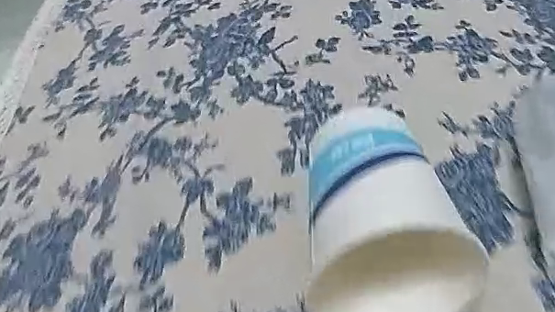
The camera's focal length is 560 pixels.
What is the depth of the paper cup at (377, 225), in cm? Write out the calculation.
Physical span ≈ 5.9 cm
Opposite edges: (309, 224), (467, 227)
Span in the image = √((467 − 309)² + (227 − 224)²) = 158 px
Depth = focal length × physical span ÷ span in the image = 560 × 5.9 ÷ 158 = 20.9 cm
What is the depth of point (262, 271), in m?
0.263
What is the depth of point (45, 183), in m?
0.311
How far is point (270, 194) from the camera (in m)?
0.290
